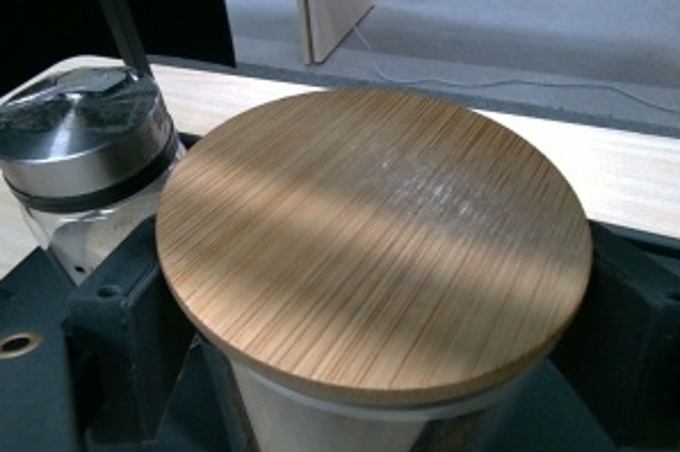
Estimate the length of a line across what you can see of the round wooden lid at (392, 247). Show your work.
True span ~ 5.5 cm
Endpoints: (158, 247), (589, 247)
Span in pixels = 589 - 158 = 431 px
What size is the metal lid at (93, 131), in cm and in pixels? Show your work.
True span ~ 5.1 cm
Endpoints: (4, 176), (161, 98)
Span in pixels = sqrt((161 - 4)**2 + (176 - 98)**2) = 175 px
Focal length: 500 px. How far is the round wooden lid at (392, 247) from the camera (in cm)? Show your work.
Distance = focal length * true span / span in pixels = 500 * 5.5 / 431 = 6.4 cm
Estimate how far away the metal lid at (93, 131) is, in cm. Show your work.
Distance = focal length * true span / span in pixels = 500 * 5.1 / 175 = 14.6 cm
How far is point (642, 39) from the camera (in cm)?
171.4
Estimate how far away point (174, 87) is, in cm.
40.8
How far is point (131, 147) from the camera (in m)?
0.148
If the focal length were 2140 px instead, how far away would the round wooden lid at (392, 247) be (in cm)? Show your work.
Distance = focal length * true span / span in pixels = 2140 * 5.5 / 431 = 27.3 cm
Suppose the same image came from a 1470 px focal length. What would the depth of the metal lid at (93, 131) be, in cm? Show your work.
Distance = focal length * true span / span in pixels = 1470 * 5.1 / 175 = 42.8 cm
